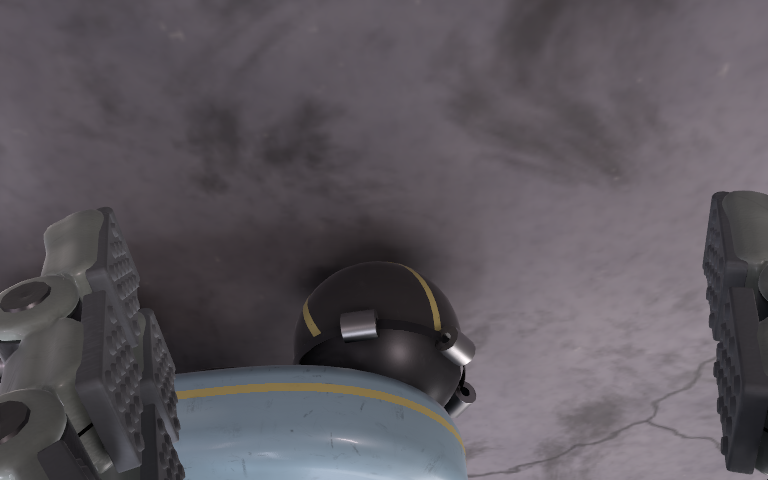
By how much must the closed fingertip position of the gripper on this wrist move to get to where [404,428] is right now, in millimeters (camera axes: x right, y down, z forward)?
(10, 155, 432)

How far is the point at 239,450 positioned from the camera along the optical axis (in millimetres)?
544

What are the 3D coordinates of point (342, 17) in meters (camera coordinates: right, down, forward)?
(-0.034, -0.181, 0.557)

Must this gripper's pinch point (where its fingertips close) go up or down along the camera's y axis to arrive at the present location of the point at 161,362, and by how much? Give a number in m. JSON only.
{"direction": "down", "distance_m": 0.021}

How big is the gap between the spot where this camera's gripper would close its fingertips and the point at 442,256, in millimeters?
621

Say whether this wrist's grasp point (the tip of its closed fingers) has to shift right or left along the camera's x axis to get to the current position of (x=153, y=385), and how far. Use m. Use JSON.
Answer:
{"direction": "left", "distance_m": 0.052}

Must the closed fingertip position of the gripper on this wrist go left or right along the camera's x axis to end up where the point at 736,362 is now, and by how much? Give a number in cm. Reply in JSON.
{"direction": "right", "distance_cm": 4.4}

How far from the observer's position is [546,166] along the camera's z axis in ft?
2.217

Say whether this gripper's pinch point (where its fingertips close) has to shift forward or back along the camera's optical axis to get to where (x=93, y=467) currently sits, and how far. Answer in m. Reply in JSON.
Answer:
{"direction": "back", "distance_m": 0.050}

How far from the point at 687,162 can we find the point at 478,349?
0.354m

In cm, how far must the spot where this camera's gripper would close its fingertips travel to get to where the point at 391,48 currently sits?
46.4

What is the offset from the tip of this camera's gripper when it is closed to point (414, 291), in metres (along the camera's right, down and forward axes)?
(0.023, 0.046, 0.528)

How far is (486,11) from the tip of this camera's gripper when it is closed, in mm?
460

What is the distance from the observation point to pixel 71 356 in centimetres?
9.7

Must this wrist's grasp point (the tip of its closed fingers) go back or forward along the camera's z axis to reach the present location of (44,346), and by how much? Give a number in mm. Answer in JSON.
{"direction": "back", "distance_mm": 44}

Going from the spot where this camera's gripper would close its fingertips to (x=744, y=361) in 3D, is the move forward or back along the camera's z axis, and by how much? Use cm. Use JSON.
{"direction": "back", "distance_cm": 4.8}

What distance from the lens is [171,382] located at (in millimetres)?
150

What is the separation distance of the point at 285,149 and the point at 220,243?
150 mm

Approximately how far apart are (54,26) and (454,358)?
45.1 cm

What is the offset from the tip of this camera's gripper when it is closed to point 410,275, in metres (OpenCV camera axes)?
(0.020, 0.031, 0.549)
